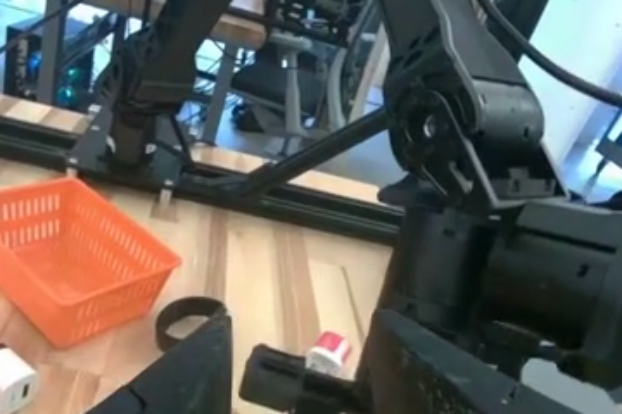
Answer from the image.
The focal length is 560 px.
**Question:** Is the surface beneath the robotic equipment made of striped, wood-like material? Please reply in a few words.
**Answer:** Yes, it is.

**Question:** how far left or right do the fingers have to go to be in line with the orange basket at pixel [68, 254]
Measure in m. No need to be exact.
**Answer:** 0.18 m to the left.

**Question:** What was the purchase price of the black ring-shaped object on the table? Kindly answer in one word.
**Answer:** Indeterminable

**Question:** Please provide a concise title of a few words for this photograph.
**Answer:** Robotic Arms at a Wooden Workbench

